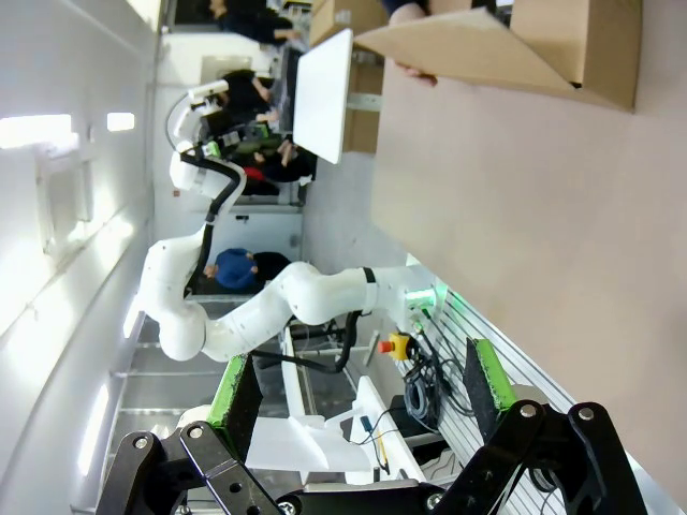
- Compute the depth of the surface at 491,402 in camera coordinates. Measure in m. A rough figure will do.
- Roughly 0.11 meters
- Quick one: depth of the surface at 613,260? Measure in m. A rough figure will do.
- Roughly 0.37 meters
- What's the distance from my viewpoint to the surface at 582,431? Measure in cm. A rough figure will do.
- Roughly 8 centimeters
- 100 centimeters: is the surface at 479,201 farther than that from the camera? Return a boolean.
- False
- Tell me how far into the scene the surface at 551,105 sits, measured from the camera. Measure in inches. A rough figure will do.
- Roughly 18 inches
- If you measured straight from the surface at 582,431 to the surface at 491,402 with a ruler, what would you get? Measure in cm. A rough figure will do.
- Roughly 3 centimeters
